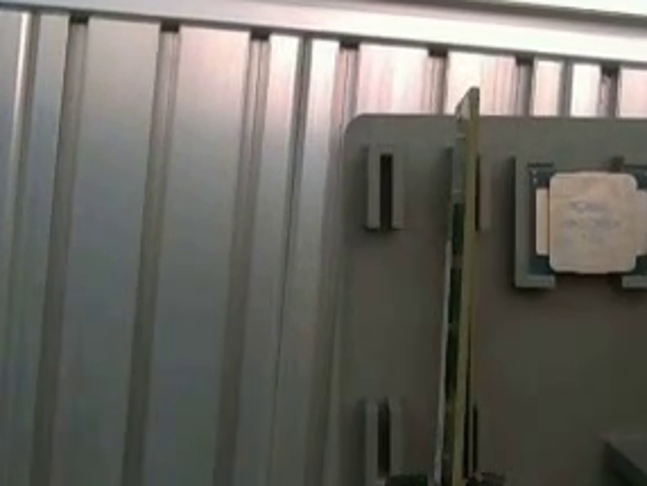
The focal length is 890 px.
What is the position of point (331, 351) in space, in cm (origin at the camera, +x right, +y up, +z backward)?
(0.4, -4.8, -40.0)

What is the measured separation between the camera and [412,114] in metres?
0.392

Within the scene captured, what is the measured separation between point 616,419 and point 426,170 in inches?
5.52

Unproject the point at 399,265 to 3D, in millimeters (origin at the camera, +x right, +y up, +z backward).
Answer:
(34, -10, -392)

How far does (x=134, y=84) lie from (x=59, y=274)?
0.089 m

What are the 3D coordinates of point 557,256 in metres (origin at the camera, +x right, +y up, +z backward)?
(0.101, -0.006, -0.378)

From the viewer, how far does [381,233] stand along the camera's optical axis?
392 millimetres

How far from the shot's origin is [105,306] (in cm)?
40.0

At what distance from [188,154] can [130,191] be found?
30mm

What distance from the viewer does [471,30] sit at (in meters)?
0.397

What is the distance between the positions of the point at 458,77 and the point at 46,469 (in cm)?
25.0

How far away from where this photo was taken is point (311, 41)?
1.303 feet

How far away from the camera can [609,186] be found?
37.6cm

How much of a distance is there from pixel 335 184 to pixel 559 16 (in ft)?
0.422

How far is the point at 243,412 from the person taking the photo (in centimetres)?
40.1

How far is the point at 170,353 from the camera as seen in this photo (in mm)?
400

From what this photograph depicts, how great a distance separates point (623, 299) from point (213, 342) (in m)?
0.183

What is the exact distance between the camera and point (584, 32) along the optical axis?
397 mm
